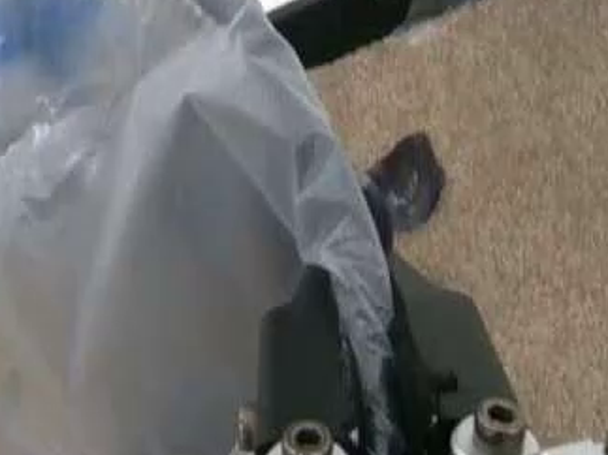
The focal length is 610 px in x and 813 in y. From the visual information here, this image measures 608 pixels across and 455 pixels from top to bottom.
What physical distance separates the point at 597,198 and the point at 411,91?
0.148 metres

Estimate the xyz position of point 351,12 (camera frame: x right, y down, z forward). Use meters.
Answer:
(0.035, -0.123, 0.480)

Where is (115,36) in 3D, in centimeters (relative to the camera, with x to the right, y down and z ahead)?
(-4.4, -3.3, 14.2)

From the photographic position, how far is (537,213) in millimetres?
388

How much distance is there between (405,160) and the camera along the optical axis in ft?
1.446

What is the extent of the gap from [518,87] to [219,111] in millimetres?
352

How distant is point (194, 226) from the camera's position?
0.472 ft

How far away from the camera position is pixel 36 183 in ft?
0.517

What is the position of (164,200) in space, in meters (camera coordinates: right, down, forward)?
(-0.033, -0.005, 0.143)

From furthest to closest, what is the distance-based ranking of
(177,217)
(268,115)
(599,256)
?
(599,256), (177,217), (268,115)

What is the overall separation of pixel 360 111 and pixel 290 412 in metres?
0.396

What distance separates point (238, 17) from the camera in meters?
0.128

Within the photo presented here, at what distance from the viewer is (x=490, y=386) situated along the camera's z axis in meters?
0.096

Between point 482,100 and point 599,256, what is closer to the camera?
point 599,256

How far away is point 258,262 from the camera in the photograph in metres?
0.141

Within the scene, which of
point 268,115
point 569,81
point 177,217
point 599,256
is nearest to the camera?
point 268,115

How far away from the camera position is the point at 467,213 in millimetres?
407

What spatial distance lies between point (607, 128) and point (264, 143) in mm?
336

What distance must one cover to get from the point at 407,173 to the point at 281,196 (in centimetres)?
31.9

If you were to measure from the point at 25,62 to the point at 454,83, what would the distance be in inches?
14.03

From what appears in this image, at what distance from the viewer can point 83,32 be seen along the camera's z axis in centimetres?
14.5

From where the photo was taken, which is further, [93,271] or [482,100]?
[482,100]

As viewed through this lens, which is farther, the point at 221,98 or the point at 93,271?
the point at 93,271
